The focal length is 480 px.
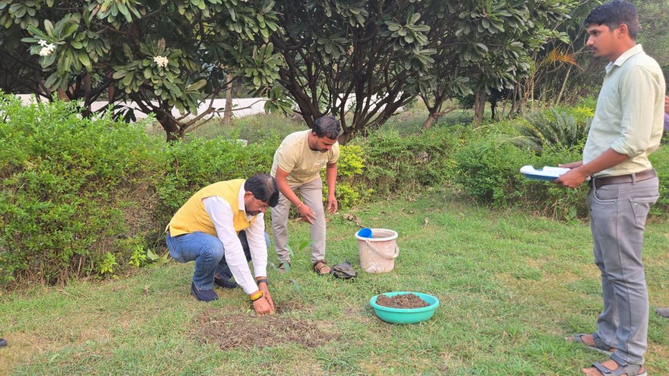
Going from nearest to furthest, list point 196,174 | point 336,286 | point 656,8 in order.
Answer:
point 336,286 → point 196,174 → point 656,8

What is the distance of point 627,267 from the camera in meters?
2.66

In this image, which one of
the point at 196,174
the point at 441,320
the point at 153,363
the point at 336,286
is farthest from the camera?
the point at 196,174

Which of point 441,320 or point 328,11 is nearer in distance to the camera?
point 441,320

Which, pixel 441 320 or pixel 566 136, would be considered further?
pixel 566 136

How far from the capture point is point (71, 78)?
725 centimetres

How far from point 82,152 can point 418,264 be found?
3187 millimetres

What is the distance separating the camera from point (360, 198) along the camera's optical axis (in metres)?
7.07

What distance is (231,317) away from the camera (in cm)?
349

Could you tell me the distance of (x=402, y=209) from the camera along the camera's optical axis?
6.86 meters

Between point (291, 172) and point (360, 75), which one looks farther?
point (360, 75)

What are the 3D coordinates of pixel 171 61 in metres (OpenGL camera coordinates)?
(-1.94, 1.51, -5.74)

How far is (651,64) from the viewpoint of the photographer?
8.11 feet

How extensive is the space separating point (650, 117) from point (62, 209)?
4097mm

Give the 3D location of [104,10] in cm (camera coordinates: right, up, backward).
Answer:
(-235, 182, -491)

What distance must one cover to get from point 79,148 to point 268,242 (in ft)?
5.79

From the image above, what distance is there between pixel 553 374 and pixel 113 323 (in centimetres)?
294

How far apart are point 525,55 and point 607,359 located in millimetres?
7473

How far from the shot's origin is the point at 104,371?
2.81 meters

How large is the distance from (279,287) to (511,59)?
6.54 m

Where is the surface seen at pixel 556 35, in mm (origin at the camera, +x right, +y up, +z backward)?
(5040, 3466, -10930)

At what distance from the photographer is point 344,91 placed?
977cm

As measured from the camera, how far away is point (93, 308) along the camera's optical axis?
3701 millimetres
